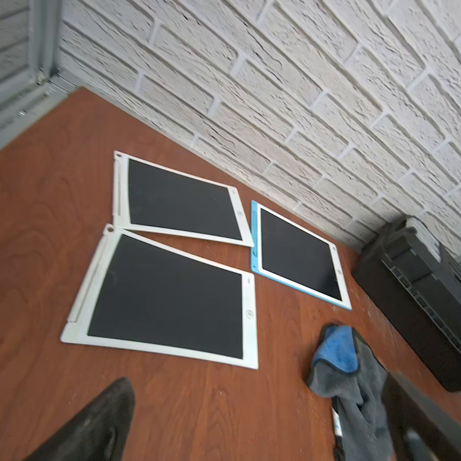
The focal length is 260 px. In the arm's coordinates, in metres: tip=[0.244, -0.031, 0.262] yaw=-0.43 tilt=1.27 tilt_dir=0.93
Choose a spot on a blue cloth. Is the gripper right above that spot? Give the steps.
Blue cloth: pixel (337, 351)
Spot straight below the gripper: (111, 449)
Error right in the picture ≈ 0.312 m
Error up in the picture ≈ 0.140 m
Picture right, in the arm's axes = (cos(yaw), sin(yaw)) = (cos(-0.43), sin(-0.43)) = (0.909, -0.417)
Picture up, in the arm's axes = (-sin(yaw), cos(yaw)) = (0.417, 0.909)
Move = error right × picture right + error up × picture up = 0.312 × (0.909, -0.417) + 0.140 × (0.417, 0.909) = (0.342, -0.003) m
New position = tip + move = (0.244, -0.031) + (0.342, -0.003) = (0.586, -0.034) m
Distance to move = √(0.342² + (-0.003)²) = 0.342 m
Lined up (within 0.02 m)? 0.342 ≥ 0.02, so no
